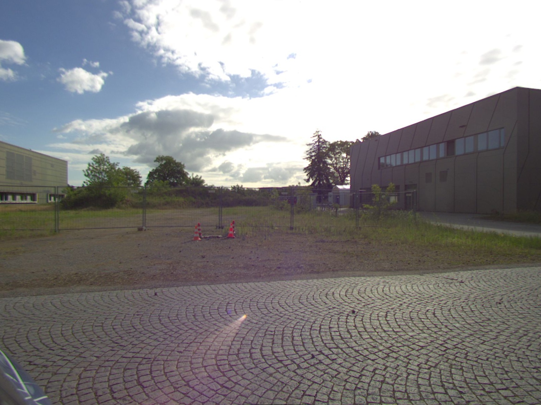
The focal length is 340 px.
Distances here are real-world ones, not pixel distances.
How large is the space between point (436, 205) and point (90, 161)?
4738 centimetres

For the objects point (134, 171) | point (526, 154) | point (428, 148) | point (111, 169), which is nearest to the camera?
point (526, 154)

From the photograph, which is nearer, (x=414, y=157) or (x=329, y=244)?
(x=329, y=244)

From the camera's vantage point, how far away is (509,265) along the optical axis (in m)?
7.69

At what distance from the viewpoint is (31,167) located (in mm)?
62842

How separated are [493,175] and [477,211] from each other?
348 centimetres

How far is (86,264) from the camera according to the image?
26.6 ft

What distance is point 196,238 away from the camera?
12.1 metres

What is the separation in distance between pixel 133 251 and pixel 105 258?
1301 mm

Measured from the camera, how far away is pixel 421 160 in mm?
37376

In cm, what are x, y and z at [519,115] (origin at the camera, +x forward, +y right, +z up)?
(2595, 1959, 664)

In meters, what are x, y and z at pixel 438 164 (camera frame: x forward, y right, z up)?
(34.47, 17.43, 3.80)

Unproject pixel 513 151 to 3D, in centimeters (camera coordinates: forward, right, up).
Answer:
(2607, 1926, 396)

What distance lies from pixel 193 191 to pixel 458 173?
170 ft

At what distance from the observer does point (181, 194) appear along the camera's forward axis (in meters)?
69.0

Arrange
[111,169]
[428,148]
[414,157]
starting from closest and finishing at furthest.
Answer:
[428,148] < [414,157] < [111,169]

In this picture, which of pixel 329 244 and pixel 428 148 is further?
pixel 428 148

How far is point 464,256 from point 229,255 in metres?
6.42

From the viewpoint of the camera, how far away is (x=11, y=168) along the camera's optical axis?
5610 centimetres

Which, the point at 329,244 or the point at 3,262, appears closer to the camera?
the point at 3,262

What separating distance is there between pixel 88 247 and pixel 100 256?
2.19 m

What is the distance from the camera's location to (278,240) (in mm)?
12321

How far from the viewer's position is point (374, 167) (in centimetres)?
4702
